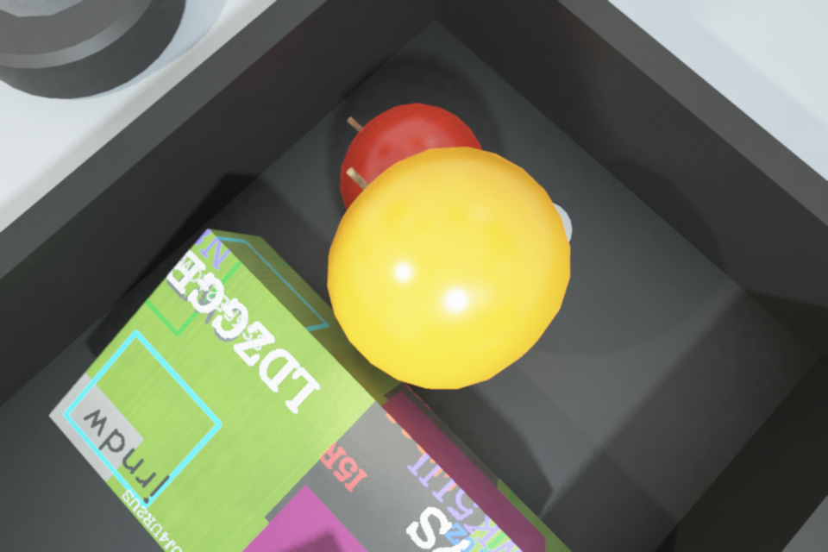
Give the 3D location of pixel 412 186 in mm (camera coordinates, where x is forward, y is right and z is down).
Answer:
(177, 0, -25)

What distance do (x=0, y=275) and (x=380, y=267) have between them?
0.436 feet

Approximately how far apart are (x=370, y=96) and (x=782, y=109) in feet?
0.647

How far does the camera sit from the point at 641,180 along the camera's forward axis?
0.921 ft

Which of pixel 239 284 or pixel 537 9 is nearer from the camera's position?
pixel 239 284

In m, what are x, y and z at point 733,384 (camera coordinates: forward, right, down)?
(0.274, 0.137, 0.046)

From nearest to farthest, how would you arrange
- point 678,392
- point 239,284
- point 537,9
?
point 239,284 < point 537,9 < point 678,392

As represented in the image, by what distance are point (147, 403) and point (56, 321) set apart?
0.063 m

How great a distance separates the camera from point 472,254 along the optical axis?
168mm

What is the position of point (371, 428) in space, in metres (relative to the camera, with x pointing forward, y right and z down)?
(0.208, -0.014, 0.049)

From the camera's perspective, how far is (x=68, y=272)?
237 mm

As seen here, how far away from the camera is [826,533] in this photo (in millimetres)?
193

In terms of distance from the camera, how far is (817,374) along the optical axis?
0.871ft

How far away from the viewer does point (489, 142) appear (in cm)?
29.9

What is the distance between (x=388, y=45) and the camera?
0.297 metres

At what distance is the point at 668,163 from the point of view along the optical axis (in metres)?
0.256

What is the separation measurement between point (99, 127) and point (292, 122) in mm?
99

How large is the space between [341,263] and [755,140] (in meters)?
0.151

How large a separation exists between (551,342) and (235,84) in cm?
16.5

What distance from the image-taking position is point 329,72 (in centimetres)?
27.5

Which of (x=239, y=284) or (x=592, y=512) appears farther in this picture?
(x=592, y=512)

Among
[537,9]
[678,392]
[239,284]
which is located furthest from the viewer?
[678,392]
